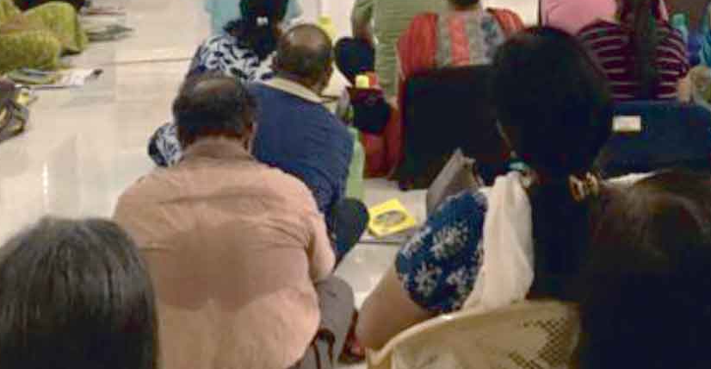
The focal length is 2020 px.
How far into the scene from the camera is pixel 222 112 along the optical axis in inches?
179

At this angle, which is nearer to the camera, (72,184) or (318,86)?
(318,86)

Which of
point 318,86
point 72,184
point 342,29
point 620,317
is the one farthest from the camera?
point 342,29

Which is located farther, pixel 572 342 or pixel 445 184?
pixel 445 184

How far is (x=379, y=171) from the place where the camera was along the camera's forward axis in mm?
7279

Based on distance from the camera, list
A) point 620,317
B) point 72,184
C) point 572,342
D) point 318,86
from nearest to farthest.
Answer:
point 620,317 < point 572,342 < point 318,86 < point 72,184

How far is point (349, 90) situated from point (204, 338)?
295 centimetres

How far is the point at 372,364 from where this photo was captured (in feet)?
10.1

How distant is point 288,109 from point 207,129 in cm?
91

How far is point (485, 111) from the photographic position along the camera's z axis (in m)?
6.51

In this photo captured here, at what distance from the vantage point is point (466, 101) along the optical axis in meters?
6.57

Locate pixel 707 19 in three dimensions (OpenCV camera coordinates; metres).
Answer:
(1.51, -0.71, 8.62)

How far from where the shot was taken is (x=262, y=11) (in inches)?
257

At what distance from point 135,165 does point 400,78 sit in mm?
1285

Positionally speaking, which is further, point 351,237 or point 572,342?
point 351,237

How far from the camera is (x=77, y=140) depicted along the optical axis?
26.5 ft

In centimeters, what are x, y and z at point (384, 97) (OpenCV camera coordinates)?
(10, -31, 733)

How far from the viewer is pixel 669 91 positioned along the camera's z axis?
670cm

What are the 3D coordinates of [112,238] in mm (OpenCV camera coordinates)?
(-256, 56, 2140)

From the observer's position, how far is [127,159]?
25.2ft

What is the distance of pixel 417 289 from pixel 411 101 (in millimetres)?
3488

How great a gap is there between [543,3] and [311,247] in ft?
11.9

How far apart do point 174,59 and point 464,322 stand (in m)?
7.38
